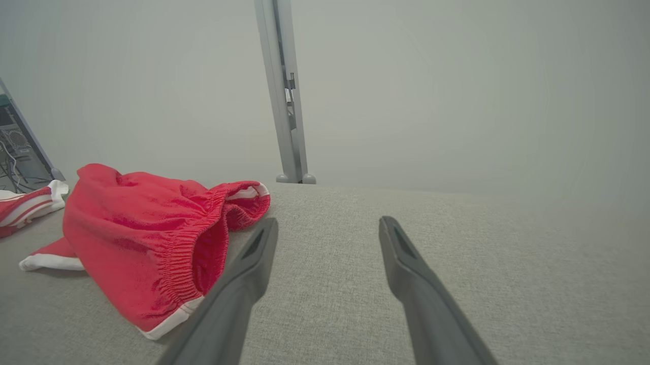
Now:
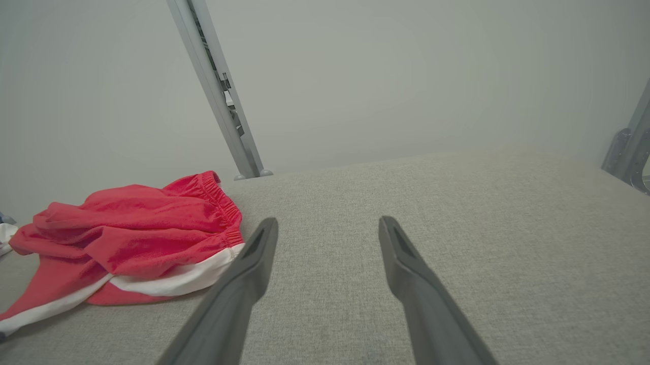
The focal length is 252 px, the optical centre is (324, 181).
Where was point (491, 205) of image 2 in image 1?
[591, 276]
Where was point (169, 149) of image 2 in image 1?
[221, 133]
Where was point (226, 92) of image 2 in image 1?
[288, 89]
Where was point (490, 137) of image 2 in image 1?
[557, 186]
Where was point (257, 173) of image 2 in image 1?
[299, 175]
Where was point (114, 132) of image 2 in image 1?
[173, 107]
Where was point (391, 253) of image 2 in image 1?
on the gripper
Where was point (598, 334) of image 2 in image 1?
out of view
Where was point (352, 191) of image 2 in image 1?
[421, 223]
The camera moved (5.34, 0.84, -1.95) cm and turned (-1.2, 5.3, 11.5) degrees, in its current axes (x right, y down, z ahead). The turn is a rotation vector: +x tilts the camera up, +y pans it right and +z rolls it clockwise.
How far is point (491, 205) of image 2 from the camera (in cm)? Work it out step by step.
In image 1: (591, 276)
Lens distortion: too large to triangulate
Depth ≈ 24.0 cm
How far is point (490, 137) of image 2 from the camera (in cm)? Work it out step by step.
In image 1: (557, 186)
Lens distortion: too large to triangulate
Depth ≈ 61.6 cm
